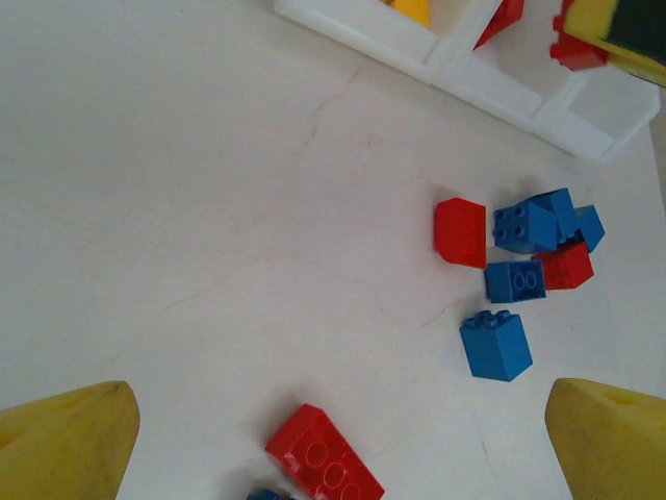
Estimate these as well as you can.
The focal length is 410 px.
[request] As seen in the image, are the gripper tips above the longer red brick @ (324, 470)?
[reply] Yes
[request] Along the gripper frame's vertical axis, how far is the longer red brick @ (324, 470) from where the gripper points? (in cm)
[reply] Down 11.8 centimetres
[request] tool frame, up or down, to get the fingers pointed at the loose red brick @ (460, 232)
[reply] Down
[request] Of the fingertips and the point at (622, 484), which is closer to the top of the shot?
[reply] The fingertips
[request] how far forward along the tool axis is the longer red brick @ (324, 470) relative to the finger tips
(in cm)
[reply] 6.8 centimetres
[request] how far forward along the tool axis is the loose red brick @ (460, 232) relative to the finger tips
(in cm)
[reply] 19.0 centimetres
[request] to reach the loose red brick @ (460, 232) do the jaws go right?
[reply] Yes
